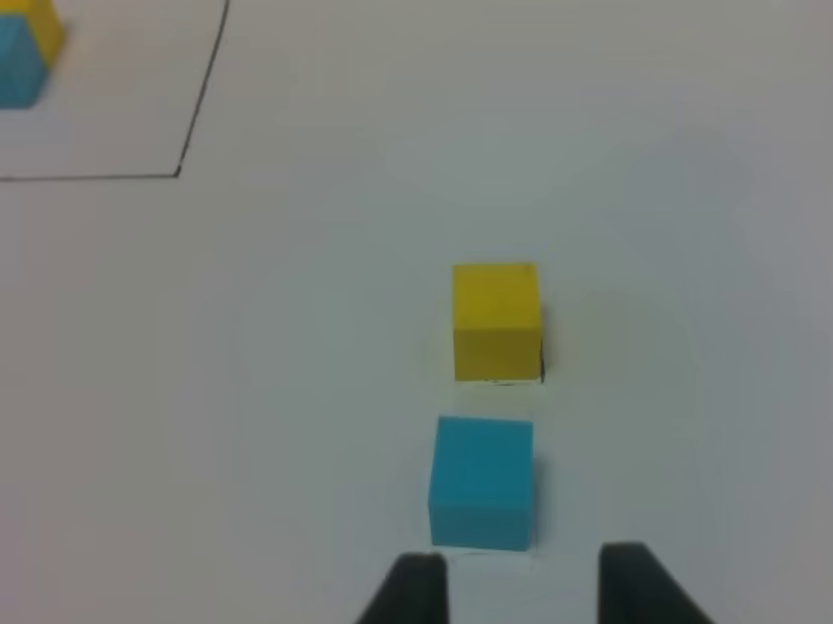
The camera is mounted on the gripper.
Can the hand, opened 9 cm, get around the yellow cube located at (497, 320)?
yes

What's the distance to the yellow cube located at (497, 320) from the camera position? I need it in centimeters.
Close to 41.8 cm.

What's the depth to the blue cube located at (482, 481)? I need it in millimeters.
It's 367 mm away.

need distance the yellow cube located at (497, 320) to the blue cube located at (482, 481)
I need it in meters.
Looks like 0.084 m.

